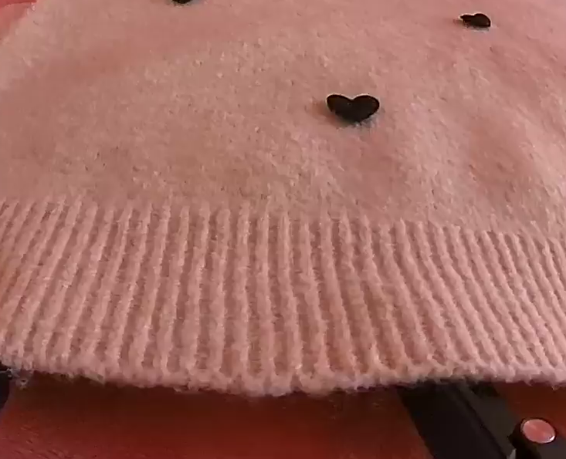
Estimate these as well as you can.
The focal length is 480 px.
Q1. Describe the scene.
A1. A pale pink knitted garment with a ribbed hem lies spread out on a reddish surface. Small black hearts dot its fabric. A dark object with a round, pinkish spot shows at the bottom right.

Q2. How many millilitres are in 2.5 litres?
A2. There are 2,500 millilitres in 2.5 litres.

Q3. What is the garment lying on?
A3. A reddish surface

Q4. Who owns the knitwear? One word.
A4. Unknown

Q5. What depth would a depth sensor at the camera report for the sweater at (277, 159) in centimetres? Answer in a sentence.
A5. The estimated depth of the sweater at (277, 159) from the camera is 14.8 cm.

